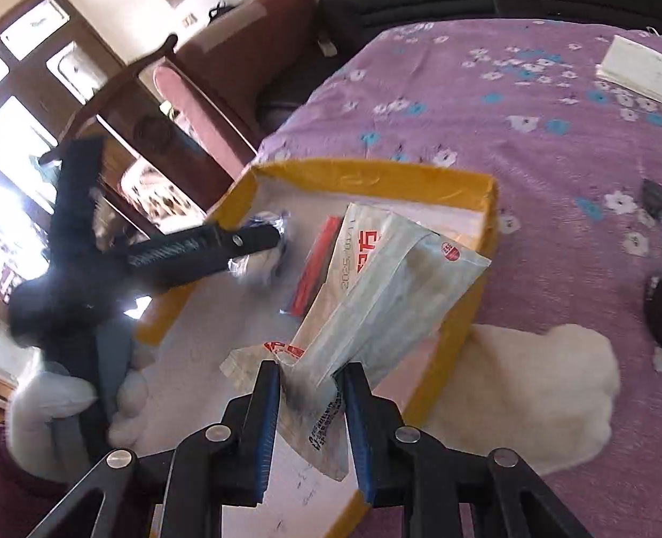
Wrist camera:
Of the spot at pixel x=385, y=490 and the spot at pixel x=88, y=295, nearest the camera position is the spot at pixel x=385, y=490.
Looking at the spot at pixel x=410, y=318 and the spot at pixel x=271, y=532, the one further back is the spot at pixel x=271, y=532.
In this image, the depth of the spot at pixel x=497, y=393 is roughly 139 millimeters.
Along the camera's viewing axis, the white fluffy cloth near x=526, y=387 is 125 millimeters out.
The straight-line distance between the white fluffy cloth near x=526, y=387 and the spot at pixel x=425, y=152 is 209 millimeters.
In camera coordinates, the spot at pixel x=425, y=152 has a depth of 266 millimeters.
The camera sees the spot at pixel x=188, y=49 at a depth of 948 millimeters.
